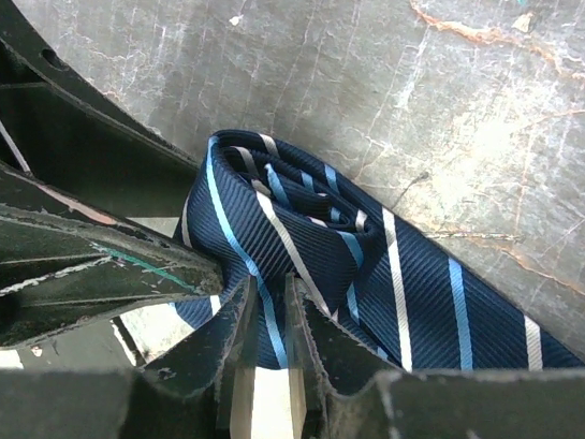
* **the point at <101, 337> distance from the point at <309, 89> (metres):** 0.186
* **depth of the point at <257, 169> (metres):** 0.149
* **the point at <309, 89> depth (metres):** 0.165
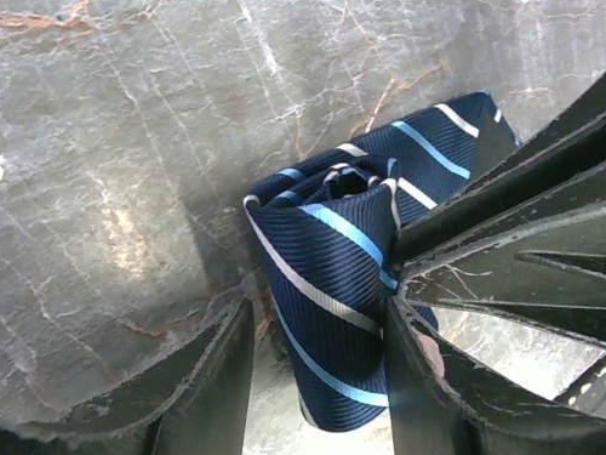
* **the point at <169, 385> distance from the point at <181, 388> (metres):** 0.003
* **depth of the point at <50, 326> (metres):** 0.124
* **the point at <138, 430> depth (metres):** 0.061
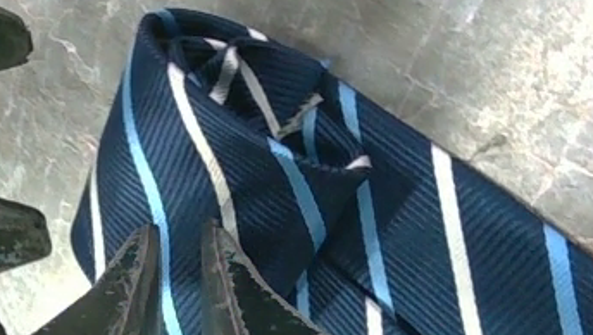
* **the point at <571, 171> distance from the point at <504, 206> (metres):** 0.013
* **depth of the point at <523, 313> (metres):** 0.143
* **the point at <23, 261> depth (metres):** 0.147
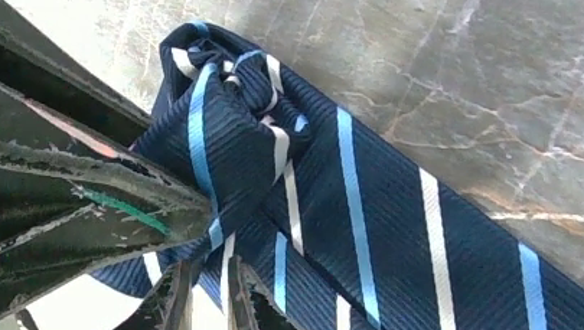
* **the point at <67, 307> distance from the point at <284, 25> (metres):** 0.130
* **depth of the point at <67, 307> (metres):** 0.217
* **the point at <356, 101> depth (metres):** 0.154
